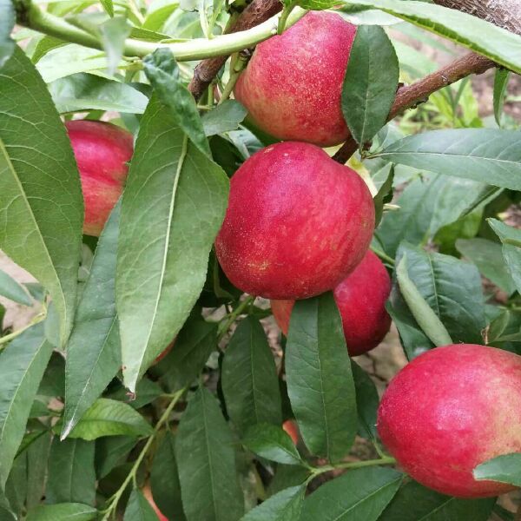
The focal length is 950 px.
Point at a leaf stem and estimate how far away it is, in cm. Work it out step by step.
Location: (141, 457)
Edge pixels: (103, 519), (181, 389)
Span in the image = √((181 − 103)² + (519 − 389)²) = 152 px
Real span ≈ 7.9 cm
Depth = focal length × real span / span in the image = 950 × 7.9 / 152 = 49.4 cm
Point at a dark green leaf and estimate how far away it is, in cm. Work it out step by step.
Location: (168, 232)
Edge pixels: (135, 388), (171, 112)
Span in the image = √((171 − 135)² + (388 − 112)²) = 278 px
Real span ≈ 10.6 cm
Depth = focal length × real span / span in the image = 950 × 10.6 / 278 = 36.2 cm
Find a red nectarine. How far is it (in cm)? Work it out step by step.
Location: (293, 223)
Edge pixels: (238, 287), (344, 166)
Span in the image = √((344 − 238)² + (287 − 166)²) = 161 px
Real span ≈ 6.7 cm
Depth = focal length × real span / span in the image = 950 × 6.7 / 161 = 39.5 cm
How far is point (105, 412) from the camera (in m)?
0.474
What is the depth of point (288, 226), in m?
0.389
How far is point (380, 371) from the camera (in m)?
0.665
